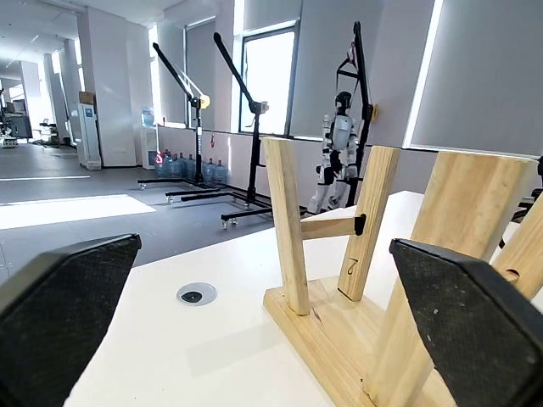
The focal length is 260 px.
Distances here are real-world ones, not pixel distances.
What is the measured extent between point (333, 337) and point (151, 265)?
0.319 m

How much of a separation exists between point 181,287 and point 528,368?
396 mm

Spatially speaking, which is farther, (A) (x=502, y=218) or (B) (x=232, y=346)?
(B) (x=232, y=346)

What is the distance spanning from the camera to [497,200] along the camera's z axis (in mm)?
138

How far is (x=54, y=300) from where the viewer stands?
0.064 meters

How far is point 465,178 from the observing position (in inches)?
5.88

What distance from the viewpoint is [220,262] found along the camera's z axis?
474 mm

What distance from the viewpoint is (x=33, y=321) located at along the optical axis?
6.2 cm

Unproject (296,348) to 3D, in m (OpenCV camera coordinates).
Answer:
(0.028, 0.142, 0.291)

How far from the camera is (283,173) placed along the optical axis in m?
0.264

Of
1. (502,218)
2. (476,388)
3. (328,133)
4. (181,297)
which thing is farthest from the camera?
(328,133)

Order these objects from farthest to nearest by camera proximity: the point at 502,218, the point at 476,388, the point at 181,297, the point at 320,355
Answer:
the point at 181,297 → the point at 320,355 → the point at 502,218 → the point at 476,388

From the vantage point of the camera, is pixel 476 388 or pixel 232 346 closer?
pixel 476 388

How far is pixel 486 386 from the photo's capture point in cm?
5.9

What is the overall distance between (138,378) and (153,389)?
21 mm

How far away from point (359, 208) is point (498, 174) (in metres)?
0.198

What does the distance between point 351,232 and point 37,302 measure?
0.314 meters

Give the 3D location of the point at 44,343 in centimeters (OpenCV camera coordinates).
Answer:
(-5.6, 3.0, 6.3)

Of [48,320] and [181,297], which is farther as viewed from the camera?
[181,297]

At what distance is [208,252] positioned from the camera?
0.505m

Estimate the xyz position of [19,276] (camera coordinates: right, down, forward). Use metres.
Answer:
(-0.064, 0.014, 0.065)

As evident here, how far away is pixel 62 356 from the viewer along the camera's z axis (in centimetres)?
6.7

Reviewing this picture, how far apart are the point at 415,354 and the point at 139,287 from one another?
360mm
